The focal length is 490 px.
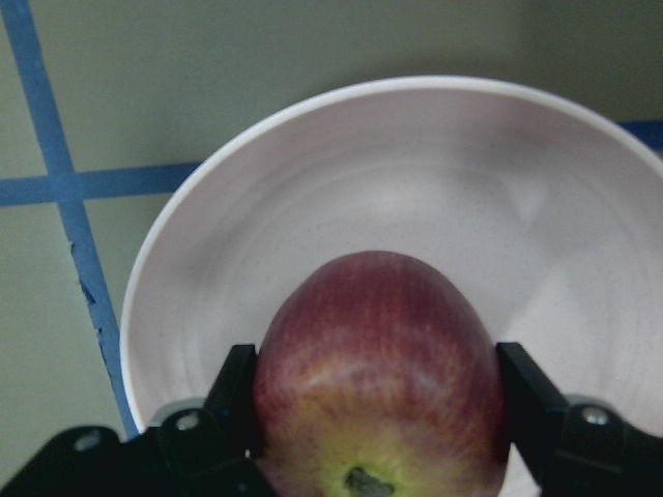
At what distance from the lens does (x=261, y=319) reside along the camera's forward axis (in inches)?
7.15

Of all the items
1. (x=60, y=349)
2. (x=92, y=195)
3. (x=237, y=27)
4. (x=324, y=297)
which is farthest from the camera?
(x=60, y=349)

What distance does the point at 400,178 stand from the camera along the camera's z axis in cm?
15.8

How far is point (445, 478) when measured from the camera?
0.365ft

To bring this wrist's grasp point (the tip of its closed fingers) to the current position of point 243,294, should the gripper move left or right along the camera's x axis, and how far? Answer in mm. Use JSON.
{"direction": "left", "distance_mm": 47}

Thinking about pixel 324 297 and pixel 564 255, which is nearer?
pixel 324 297

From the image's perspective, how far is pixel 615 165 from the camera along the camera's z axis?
13.3 cm

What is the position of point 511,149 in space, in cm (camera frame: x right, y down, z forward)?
(5.1, -2.9, 14.5)

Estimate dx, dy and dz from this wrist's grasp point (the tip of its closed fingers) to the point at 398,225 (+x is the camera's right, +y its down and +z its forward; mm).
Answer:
(8, -46, 6)

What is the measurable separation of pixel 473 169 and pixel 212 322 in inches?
4.22

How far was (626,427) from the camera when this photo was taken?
0.329 ft

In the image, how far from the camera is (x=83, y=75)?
0.159 meters

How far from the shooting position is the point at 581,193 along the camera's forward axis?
0.481 ft

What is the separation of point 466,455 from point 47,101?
168 millimetres

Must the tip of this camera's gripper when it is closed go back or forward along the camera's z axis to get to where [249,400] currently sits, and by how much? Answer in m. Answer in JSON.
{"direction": "back", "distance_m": 0.030}

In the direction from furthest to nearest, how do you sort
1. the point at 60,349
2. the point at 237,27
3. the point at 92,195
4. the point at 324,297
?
the point at 60,349 > the point at 92,195 > the point at 237,27 > the point at 324,297

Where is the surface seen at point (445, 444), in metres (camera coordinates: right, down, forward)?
(0.024, 0.045, 0.110)

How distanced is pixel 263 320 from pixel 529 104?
0.379 feet

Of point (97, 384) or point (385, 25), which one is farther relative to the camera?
point (97, 384)

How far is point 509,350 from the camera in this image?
140 mm

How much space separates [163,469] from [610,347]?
153mm

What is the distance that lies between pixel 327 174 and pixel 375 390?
73 mm

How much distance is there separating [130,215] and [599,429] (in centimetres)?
15.8

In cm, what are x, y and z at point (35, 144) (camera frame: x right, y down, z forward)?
(-10.6, -3.6, 16.8)

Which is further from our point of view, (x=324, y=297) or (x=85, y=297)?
(x=85, y=297)

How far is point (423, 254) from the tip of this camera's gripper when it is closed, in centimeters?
4.1

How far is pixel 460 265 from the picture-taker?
169 mm
